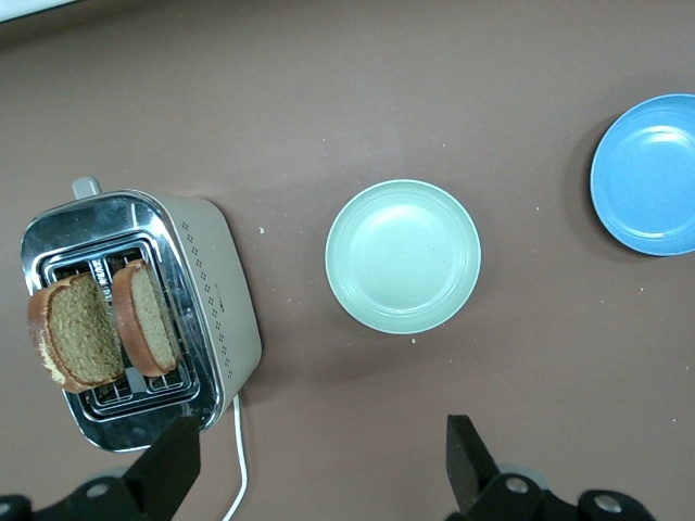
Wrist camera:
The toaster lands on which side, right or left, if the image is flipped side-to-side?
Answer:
right
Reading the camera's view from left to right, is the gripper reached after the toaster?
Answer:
yes
